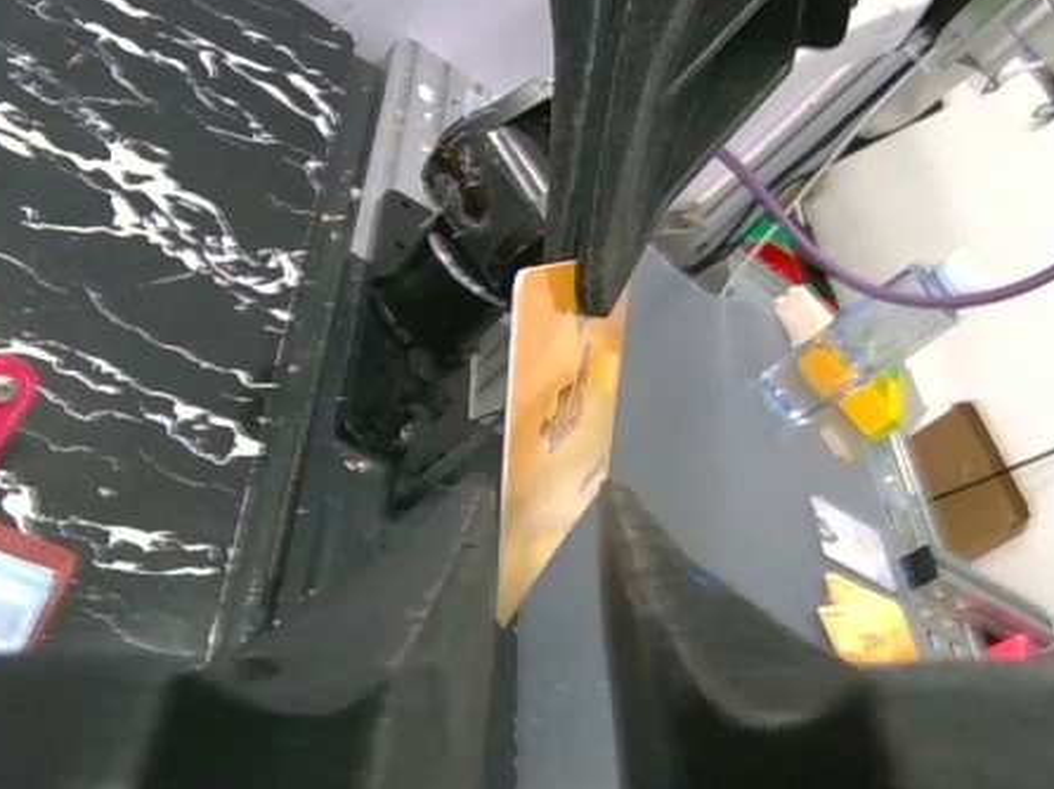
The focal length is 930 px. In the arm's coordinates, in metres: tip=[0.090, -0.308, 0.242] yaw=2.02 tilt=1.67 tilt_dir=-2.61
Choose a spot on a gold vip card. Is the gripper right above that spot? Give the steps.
Gold vip card: pixel (565, 353)
Going straight down, the gripper lands at: (541, 501)
Offset right in the image ≈ -0.005 m (measured in the arm's xy plane; from this camera angle, the point appears right of the landing spot)
Offset up in the image ≈ 0.022 m
Image right, in the arm's axes = (cos(yaw), sin(yaw)) = (cos(2.02), sin(2.02)) = (-0.434, 0.901)
Image up, in the arm's axes = (-sin(yaw), cos(yaw)) = (-0.901, -0.434)
Move = offset right · image right + offset up · image up = -0.005 · (-0.434, 0.901) + 0.022 · (-0.901, -0.434) = (-0.018, -0.014) m
New position = tip + move = (0.090, -0.308) + (-0.018, -0.014) = (0.072, -0.322) m
Distance to move = √((-0.018)² + (-0.014)²) = 0.023 m
Lined up (within 0.02 m)? 0.023 ≥ 0.02, so no
